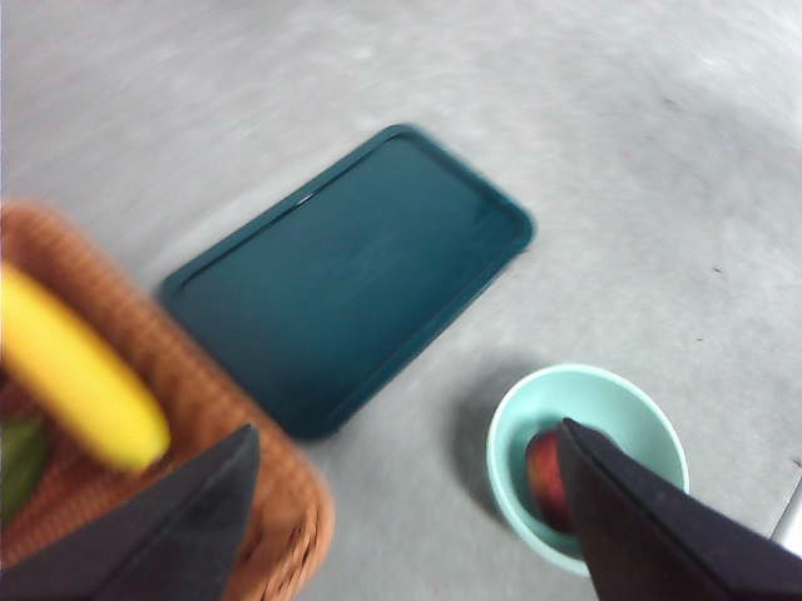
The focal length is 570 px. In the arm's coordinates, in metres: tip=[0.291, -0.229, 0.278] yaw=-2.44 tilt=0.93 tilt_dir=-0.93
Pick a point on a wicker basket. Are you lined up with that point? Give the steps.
Wicker basket: at (288, 537)
Spot straight below the gripper: (377, 581)
Error right in the picture ≈ -0.048 m
Error up in the picture ≈ 0.013 m
Picture right, in the arm's axes = (cos(yaw), sin(yaw)) = (cos(-2.44), sin(-2.44)) = (-0.764, -0.645)
Picture up, in the arm's axes = (-sin(yaw), cos(yaw)) = (0.645, -0.764)
Move = error right · picture right + error up · picture up = -0.048 · (-0.764, -0.645) + 0.013 · (0.645, -0.764) = (0.045, 0.021) m
Goal = tip + move = (0.291, -0.229) + (0.045, 0.021) = (0.336, -0.208) m
Distance to move = √(0.045² + 0.021²) = 0.050 m
Lined up (within 0.02 m)? 0.050 ≥ 0.02, so no
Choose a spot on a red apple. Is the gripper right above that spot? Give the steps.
Red apple: at (544, 476)
Spot straight below the gripper: (377, 581)
Error right in the picture ≈ 0.096 m
Error up in the picture ≈ 0.052 m
Picture right, in the arm's axes = (cos(yaw), sin(yaw)) = (cos(-2.44), sin(-2.44)) = (-0.764, -0.645)
Picture up, in the arm's axes = (-sin(yaw), cos(yaw)) = (0.645, -0.764)
Move = error right · picture right + error up · picture up = 0.096 · (-0.764, -0.645) + 0.052 · (0.645, -0.764) = (-0.040, -0.102) m
Goal = tip + move = (0.291, -0.229) + (-0.040, -0.102) = (0.251, -0.331) m
Distance to move = √((-0.040)² + (-0.102)²) = 0.110 m
Lined up (within 0.02 m)? 0.110 ≥ 0.02, so no
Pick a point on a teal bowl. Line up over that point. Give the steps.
Teal bowl: at (589, 395)
Spot straight below the gripper: (377, 581)
Error right in the picture ≈ 0.135 m
Error up in the picture ≈ 0.107 m
Picture right, in the arm's axes = (cos(yaw), sin(yaw)) = (cos(-2.44), sin(-2.44)) = (-0.764, -0.645)
Picture up, in the arm's axes = (-sin(yaw), cos(yaw)) = (0.645, -0.764)
Move = error right · picture right + error up · picture up = 0.135 · (-0.764, -0.645) + 0.107 · (0.645, -0.764) = (-0.034, -0.169) m
Goal = tip + move = (0.291, -0.229) + (-0.034, -0.169) = (0.257, -0.398) m
Distance to move = √((-0.034)² + (-0.169)²) = 0.172 m
Lined up already (within 0.02 m)? 0.172 ≥ 0.02, so no
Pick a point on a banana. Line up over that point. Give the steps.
Banana: at (57, 357)
Spot straight below the gripper: (377, 581)
Error right in the picture ≈ -0.185 m
Error up in the picture ≈ 0.104 m
Picture right, in the arm's axes = (cos(yaw), sin(yaw)) = (cos(-2.44), sin(-2.44)) = (-0.764, -0.645)
Picture up, in the arm's axes = (-sin(yaw), cos(yaw)) = (0.645, -0.764)
Move = error right · picture right + error up · picture up = -0.185 · (-0.764, -0.645) + 0.104 · (0.645, -0.764) = (0.208, 0.040) m
Goal = tip + move = (0.291, -0.229) + (0.208, 0.040) = (0.499, -0.189) m
Distance to move = √(0.208² + 0.040²) = 0.212 m
Lined up already (within 0.02 m)? 0.212 ≥ 0.02, so no
